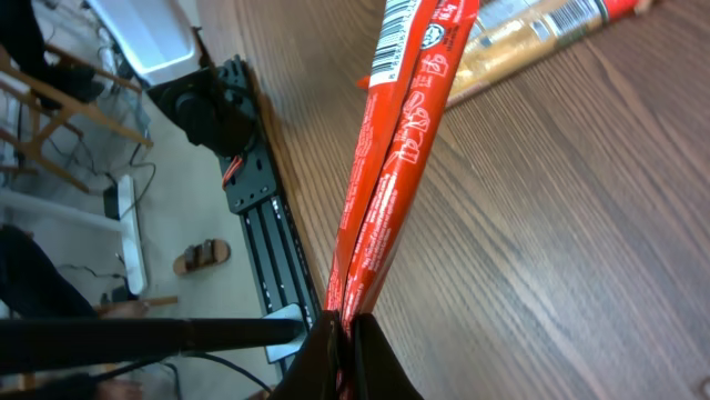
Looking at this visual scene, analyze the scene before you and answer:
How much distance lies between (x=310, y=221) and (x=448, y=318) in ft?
0.615

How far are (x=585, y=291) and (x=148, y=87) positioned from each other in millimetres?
431

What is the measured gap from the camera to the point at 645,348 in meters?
0.274

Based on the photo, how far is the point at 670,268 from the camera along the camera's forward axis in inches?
11.16

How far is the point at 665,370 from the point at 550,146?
0.201 metres

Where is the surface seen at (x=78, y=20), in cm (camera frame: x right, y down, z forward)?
(-173.7, -112.8, 226.2)

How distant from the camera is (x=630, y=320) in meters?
0.283

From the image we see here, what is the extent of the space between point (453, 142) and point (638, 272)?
0.199 meters

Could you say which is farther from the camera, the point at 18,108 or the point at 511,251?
the point at 18,108

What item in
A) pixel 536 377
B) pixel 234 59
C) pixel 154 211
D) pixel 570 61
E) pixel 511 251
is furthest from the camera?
pixel 154 211

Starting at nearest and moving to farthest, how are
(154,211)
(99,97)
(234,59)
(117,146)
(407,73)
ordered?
(407,73), (234,59), (154,211), (117,146), (99,97)

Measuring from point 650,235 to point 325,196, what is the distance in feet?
1.020

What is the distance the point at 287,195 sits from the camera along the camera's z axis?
450 mm

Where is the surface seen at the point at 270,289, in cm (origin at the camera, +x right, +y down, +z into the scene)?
(-9.3, 10.3, 40.8)

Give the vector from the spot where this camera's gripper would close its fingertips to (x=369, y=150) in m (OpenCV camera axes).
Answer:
(0.005, -0.047, -0.003)

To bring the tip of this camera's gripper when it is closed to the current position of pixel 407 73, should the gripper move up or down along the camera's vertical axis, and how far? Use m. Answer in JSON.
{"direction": "up", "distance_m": 0.067}

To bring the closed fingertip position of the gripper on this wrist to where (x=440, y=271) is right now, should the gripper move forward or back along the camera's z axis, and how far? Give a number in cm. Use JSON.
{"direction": "forward", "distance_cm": 25.6}

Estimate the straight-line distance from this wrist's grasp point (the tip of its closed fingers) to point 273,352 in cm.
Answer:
29.7

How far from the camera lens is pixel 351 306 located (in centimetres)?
8.5

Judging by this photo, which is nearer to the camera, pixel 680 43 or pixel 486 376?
pixel 486 376

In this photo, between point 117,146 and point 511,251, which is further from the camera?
point 117,146

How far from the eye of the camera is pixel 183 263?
1344 millimetres

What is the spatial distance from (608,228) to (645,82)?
14.6cm

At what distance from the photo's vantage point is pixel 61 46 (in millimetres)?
2219

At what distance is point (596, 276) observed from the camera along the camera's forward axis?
0.301m

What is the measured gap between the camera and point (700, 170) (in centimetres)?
29.6

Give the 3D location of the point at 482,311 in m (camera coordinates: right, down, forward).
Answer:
(0.118, 0.103, 0.326)
